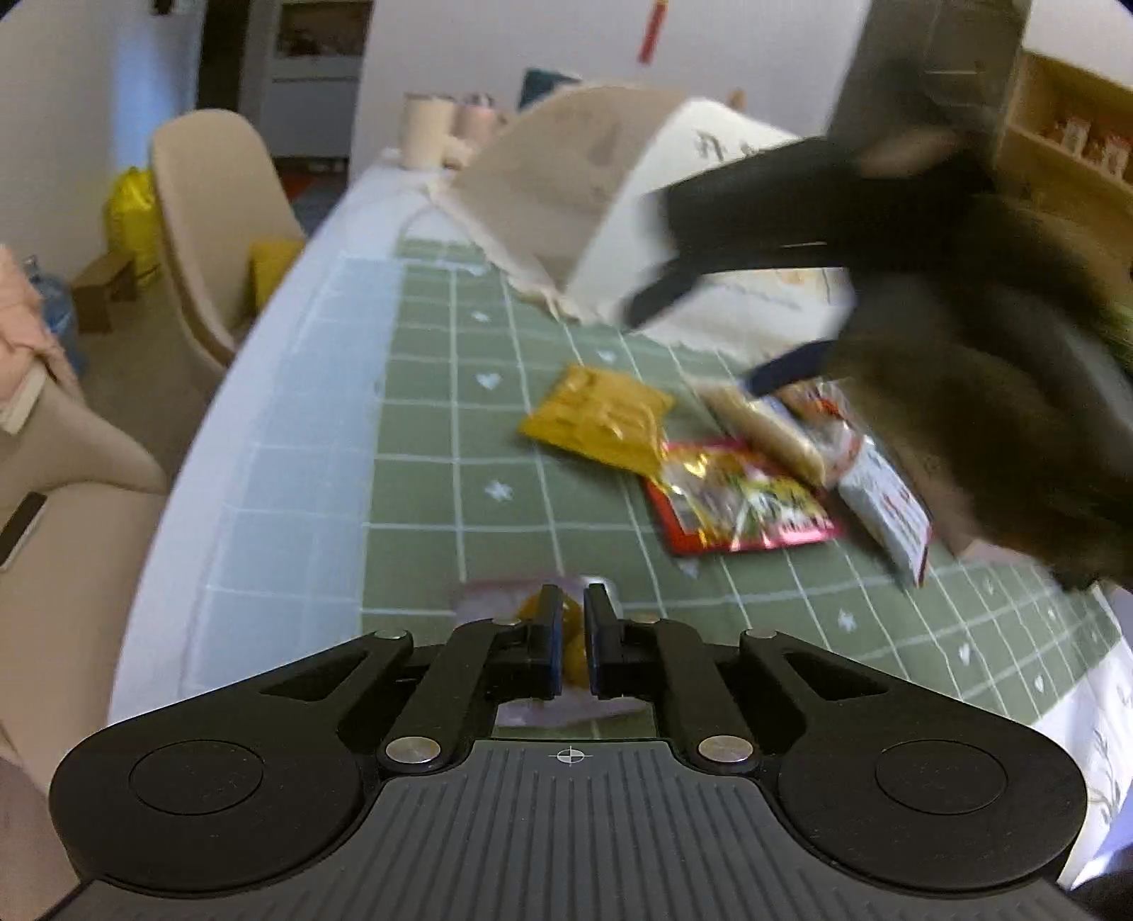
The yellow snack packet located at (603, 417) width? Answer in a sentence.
To fit around the yellow snack packet located at (603, 417), the fingers should spread 7.4 centimetres.

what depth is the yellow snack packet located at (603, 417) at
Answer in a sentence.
The estimated depth of the yellow snack packet located at (603, 417) from the camera is 31.8 centimetres.

